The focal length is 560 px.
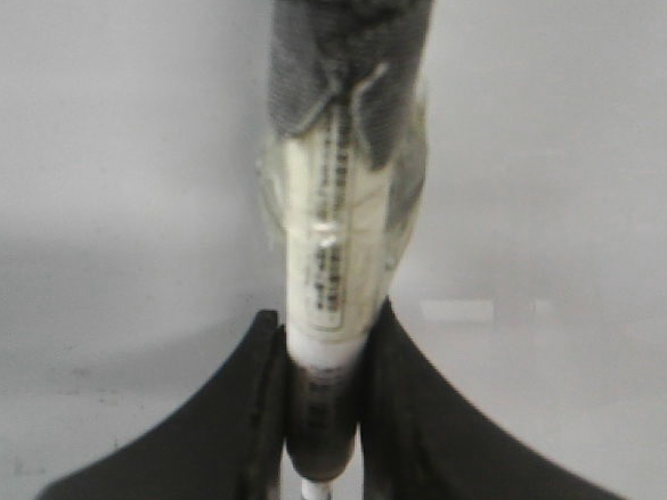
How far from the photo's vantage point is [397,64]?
0.07m

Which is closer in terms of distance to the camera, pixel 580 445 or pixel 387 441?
pixel 387 441

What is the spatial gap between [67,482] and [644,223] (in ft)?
0.40

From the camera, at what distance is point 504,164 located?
0.372ft

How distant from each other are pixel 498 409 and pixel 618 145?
0.247ft

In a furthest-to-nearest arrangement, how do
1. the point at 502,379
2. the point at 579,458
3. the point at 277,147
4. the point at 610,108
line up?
the point at 579,458 → the point at 502,379 → the point at 610,108 → the point at 277,147

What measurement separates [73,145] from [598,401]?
0.470 ft

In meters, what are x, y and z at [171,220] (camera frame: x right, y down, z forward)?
(-0.033, -0.006, 0.113)

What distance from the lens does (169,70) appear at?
0.10 meters

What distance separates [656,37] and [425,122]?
0.148ft

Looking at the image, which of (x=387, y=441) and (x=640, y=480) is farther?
(x=640, y=480)

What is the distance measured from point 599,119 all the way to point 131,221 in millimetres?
95

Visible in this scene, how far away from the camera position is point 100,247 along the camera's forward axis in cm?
11.4

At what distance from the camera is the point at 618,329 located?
0.14 m

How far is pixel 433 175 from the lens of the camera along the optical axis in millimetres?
112

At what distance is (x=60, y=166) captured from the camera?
103 millimetres

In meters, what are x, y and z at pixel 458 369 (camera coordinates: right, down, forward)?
(0.031, 0.030, 0.143)

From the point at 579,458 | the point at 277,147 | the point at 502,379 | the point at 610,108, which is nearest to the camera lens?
the point at 277,147

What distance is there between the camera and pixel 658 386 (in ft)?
0.51

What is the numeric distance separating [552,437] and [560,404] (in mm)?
14

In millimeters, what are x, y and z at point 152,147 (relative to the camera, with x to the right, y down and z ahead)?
(-34, -19, 104)

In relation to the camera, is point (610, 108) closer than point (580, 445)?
Yes

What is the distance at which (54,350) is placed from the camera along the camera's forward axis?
0.414 feet
